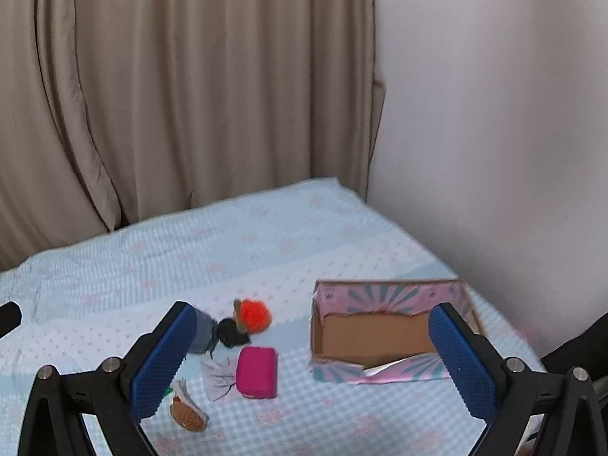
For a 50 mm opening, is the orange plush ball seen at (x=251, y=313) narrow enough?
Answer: No
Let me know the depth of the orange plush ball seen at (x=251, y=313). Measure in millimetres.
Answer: About 543 mm
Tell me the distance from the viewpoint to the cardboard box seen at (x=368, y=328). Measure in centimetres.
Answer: About 54.0 cm
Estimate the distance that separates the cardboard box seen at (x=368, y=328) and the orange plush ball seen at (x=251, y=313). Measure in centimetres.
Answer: About 24.7 cm
